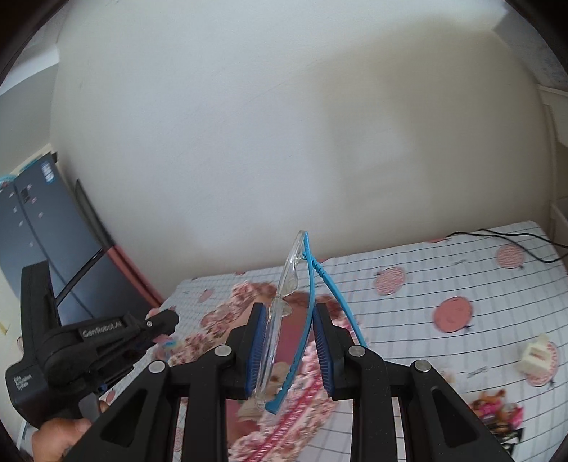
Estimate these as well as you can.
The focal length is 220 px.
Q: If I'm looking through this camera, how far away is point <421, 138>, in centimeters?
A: ~34.9 centimeters
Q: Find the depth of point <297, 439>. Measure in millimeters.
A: ~177 millimeters
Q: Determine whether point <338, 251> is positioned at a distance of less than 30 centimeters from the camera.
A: no
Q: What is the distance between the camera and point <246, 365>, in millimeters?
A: ~68 millimeters
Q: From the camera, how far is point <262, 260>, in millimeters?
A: ~740 millimeters
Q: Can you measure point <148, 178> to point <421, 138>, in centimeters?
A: ~91.6 centimeters
